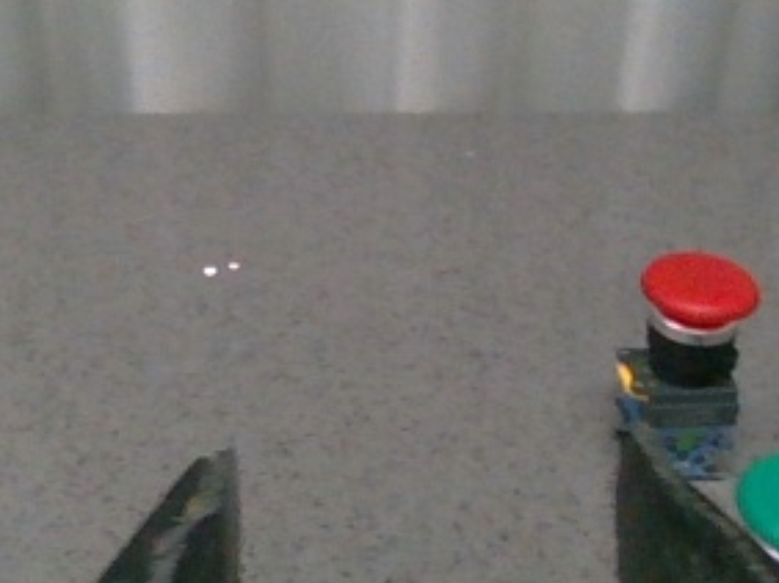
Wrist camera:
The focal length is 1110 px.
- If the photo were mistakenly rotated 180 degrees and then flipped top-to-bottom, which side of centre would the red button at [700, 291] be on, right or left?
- left
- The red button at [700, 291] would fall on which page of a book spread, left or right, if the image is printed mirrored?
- left
